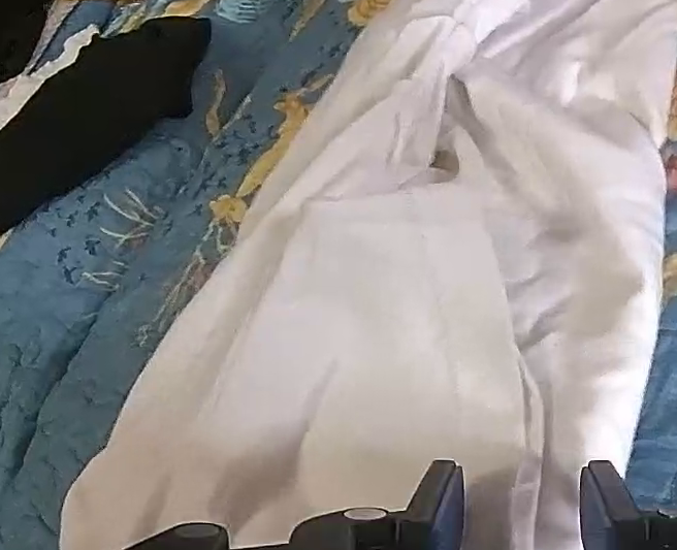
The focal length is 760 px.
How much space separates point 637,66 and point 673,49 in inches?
0.67

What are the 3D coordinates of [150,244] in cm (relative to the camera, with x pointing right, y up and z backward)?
(-11.3, 1.8, -44.7)

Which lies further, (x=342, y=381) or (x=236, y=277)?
(x=236, y=277)

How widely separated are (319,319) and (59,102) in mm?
533

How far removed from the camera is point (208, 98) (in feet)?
1.926

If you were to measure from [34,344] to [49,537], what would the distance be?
19.8 centimetres

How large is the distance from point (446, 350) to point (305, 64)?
0.977ft

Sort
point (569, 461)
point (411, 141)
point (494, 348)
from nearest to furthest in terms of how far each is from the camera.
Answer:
point (569, 461), point (494, 348), point (411, 141)

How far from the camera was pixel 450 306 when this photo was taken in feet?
0.670

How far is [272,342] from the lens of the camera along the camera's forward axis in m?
0.221

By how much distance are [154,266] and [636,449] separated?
0.301 meters

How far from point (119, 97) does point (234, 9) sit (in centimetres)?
12.6

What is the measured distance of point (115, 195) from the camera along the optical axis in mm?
551

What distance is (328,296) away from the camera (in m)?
0.219

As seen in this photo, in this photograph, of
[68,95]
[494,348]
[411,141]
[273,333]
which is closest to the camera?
[494,348]

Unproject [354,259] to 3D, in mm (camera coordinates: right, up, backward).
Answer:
(5, 4, -219)

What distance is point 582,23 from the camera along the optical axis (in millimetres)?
276

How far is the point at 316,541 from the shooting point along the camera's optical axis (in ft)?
0.284

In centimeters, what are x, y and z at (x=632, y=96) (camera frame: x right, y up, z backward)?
(9.7, 6.1, -23.9)

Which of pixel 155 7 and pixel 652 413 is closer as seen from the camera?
pixel 652 413

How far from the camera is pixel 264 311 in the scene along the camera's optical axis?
225mm

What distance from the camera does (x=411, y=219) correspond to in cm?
21.9

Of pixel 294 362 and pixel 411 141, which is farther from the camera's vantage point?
pixel 411 141
